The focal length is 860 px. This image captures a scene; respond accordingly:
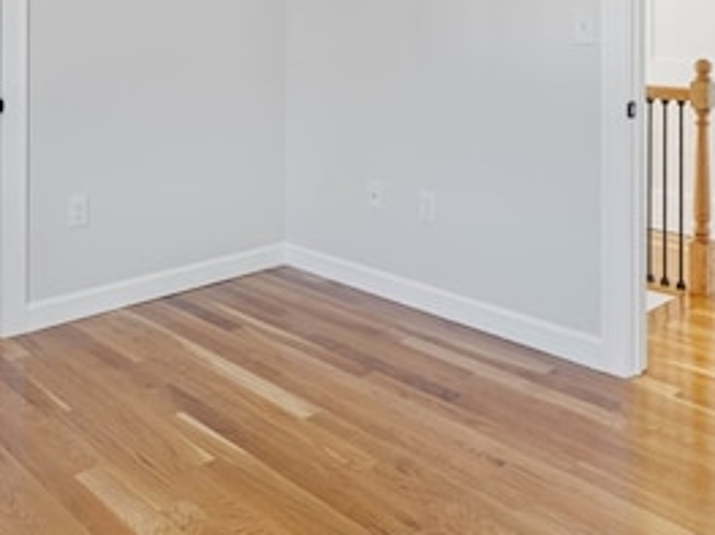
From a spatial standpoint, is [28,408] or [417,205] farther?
[417,205]

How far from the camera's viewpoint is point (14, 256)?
3.34 metres

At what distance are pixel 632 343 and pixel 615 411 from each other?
0.35m

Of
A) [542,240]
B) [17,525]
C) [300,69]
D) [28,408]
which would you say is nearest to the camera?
[17,525]

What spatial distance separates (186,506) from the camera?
7.35 feet

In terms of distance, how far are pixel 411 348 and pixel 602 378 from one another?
0.69m

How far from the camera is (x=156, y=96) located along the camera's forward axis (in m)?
3.73

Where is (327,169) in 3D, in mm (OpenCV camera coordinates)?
(-151, -484, 4158)

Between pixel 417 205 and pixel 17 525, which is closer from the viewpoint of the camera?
pixel 17 525

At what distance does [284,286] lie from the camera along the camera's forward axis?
13.4 feet

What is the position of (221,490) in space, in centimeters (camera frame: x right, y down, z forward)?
(-36, 57, 232)

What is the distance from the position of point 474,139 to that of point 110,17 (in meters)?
1.60

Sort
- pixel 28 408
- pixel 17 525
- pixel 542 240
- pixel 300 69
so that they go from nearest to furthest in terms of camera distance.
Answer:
pixel 17 525 < pixel 28 408 < pixel 542 240 < pixel 300 69

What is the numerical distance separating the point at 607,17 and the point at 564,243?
82cm

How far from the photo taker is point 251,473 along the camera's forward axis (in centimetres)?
241

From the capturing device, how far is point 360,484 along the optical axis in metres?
2.37

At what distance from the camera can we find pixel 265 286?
409cm

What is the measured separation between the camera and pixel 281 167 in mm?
4371

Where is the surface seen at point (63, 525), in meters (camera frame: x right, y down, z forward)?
(-0.72, 0.62, 2.15)

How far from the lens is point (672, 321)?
12.1ft

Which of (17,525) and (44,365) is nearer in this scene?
(17,525)

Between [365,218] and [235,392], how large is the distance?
52.6 inches

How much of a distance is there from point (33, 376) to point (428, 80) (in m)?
1.94
